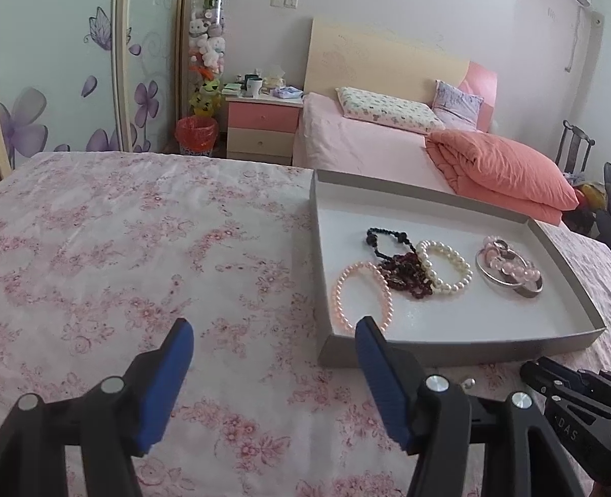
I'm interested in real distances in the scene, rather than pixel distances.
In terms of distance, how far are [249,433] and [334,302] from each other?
11.3cm

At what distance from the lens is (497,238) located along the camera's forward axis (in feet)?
1.049

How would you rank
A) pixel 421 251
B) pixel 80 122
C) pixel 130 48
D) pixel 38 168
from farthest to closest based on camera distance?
pixel 130 48 > pixel 80 122 > pixel 38 168 > pixel 421 251

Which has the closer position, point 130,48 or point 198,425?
point 198,425

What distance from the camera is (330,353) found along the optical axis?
0.176m

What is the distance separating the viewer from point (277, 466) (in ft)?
0.440

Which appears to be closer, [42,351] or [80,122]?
[42,351]

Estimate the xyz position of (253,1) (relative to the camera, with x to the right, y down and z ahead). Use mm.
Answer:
(-295, -1620, 1543)

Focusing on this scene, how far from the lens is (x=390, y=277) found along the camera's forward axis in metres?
0.254

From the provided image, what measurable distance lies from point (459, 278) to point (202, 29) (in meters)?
1.970

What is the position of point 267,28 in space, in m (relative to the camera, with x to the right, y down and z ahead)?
(-0.215, -1.457, 1.680)

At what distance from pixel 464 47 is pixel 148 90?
2195 millimetres

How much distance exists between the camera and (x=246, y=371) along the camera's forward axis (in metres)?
0.175

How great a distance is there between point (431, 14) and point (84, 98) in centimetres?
218.9

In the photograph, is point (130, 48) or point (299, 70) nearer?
point (130, 48)

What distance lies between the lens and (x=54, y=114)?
0.724 m

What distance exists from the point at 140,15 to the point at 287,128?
1106mm

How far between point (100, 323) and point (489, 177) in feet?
4.133

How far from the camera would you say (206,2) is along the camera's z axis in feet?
4.579

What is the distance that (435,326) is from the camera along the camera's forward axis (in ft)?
0.744

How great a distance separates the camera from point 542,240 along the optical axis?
1.096 ft

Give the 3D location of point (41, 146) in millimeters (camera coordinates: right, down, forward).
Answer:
(-843, -335, 693)

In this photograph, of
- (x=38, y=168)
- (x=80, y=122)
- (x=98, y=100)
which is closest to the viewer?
(x=38, y=168)
